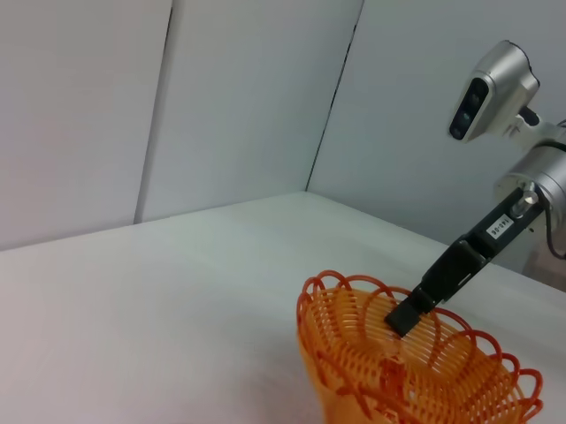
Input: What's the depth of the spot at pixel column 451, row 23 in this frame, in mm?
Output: Depth: 798 mm.
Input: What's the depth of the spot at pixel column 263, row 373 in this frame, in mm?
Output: Somewhere near 368 mm.
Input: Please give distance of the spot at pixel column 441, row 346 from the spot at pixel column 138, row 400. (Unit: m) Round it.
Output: I get 0.20 m.
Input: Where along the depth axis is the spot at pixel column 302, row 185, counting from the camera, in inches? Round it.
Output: The spot at pixel column 302, row 185 sits about 35 in away.
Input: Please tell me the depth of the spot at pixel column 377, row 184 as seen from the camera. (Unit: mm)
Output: Somewhere near 879 mm.
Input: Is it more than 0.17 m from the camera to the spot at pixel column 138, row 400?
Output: Yep
